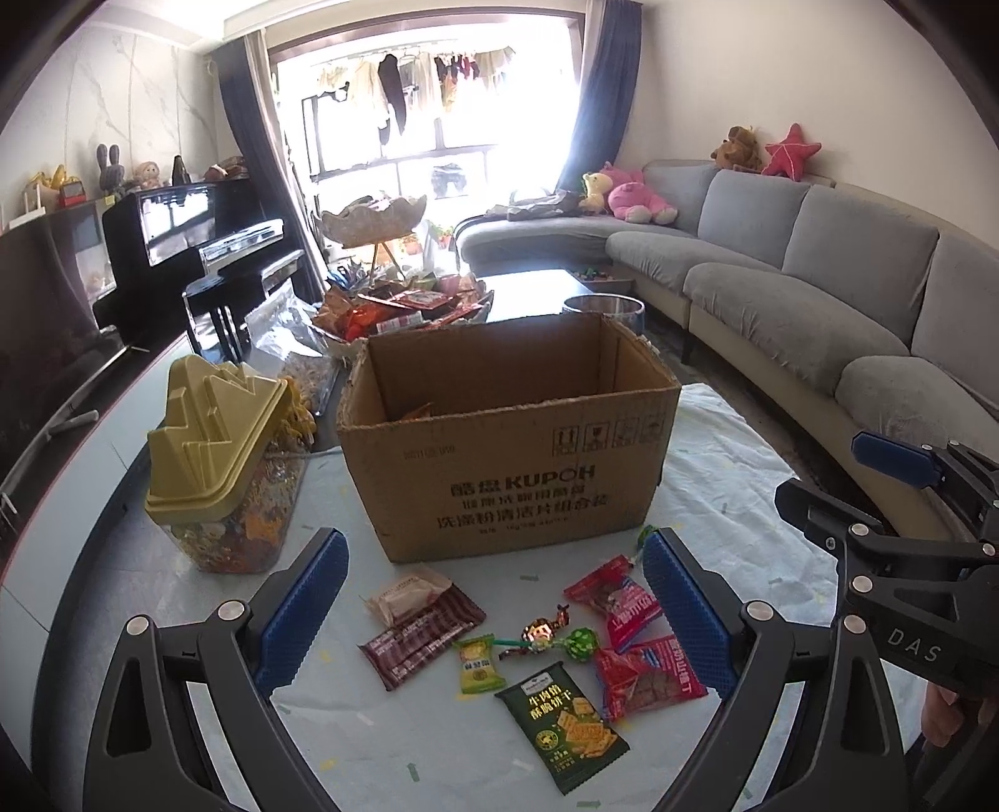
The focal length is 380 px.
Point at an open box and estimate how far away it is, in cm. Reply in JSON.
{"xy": [512, 438], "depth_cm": 23.9}
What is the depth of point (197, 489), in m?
0.247
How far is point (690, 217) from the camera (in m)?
1.771
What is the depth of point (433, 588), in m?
0.266
